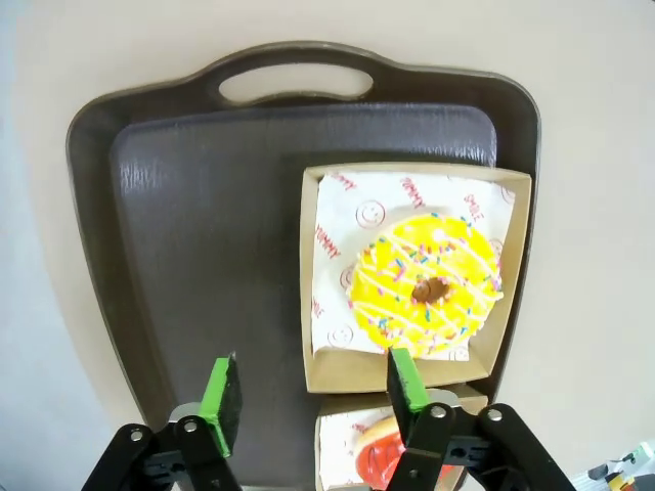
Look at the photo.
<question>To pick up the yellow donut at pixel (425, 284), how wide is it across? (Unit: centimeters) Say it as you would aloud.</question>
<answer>Nine centimetres.</answer>
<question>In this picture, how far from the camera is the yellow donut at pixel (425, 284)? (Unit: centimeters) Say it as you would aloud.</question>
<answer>Twenty-two centimetres.</answer>
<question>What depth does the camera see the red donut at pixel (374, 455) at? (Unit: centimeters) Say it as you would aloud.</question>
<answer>Twenty-seven centimetres.</answer>
